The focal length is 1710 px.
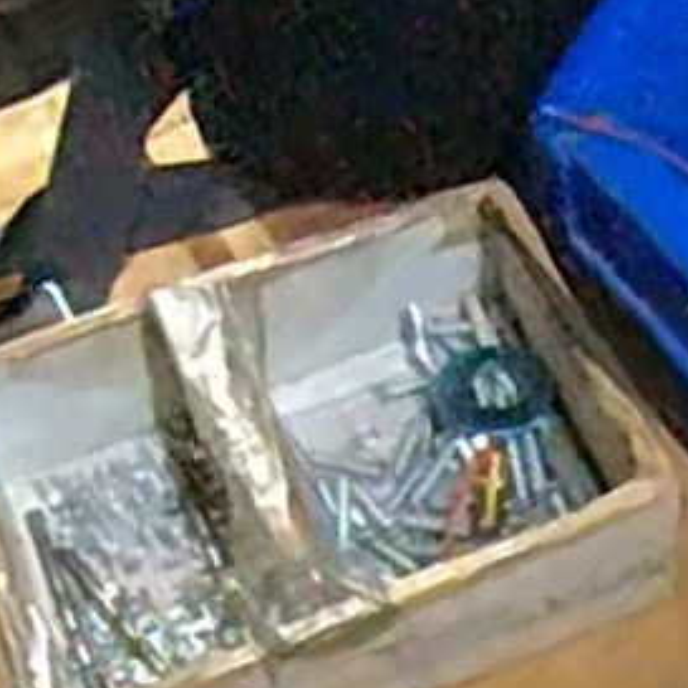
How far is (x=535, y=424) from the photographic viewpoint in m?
0.63

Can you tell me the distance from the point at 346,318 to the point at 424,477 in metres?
0.07

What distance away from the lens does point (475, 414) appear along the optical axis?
636 mm

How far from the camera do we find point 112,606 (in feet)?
2.06

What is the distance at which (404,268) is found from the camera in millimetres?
660

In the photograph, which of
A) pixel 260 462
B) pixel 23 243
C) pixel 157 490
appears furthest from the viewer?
pixel 23 243

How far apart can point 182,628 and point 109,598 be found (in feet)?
0.14

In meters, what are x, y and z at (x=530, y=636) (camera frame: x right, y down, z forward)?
(0.063, 0.097, 0.583)

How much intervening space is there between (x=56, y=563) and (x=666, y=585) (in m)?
0.22

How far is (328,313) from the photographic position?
0.67m

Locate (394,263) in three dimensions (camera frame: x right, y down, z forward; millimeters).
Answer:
(19, -31, 659)

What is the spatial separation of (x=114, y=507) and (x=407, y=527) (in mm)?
111

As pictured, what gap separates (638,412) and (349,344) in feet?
0.47

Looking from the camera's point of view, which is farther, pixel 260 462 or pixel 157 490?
pixel 157 490

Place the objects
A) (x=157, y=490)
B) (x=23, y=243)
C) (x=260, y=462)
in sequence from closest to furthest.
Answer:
1. (x=260, y=462)
2. (x=157, y=490)
3. (x=23, y=243)

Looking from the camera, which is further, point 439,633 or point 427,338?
point 427,338

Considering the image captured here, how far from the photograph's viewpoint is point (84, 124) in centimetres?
71.8

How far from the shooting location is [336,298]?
26.10 inches

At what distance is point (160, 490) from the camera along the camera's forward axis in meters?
0.65

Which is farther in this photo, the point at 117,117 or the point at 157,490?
the point at 117,117

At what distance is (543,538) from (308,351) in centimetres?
16.1

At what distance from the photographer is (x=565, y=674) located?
0.61 metres

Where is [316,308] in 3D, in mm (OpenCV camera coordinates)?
(-11, -14, 665)
